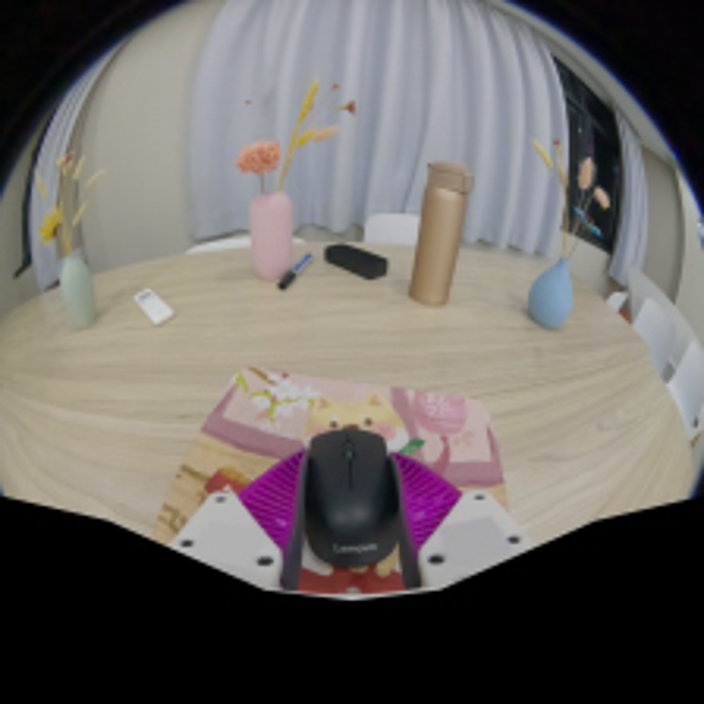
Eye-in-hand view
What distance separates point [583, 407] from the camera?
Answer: 25.5 centimeters, roughly.
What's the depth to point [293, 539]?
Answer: 7.7 centimeters or so.
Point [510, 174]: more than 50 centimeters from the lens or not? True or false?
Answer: True
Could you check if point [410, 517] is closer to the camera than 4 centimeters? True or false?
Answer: False
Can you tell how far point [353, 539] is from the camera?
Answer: Point [353, 539] sits about 10.7 centimeters away.
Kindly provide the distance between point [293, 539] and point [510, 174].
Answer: It's about 128.6 centimeters.
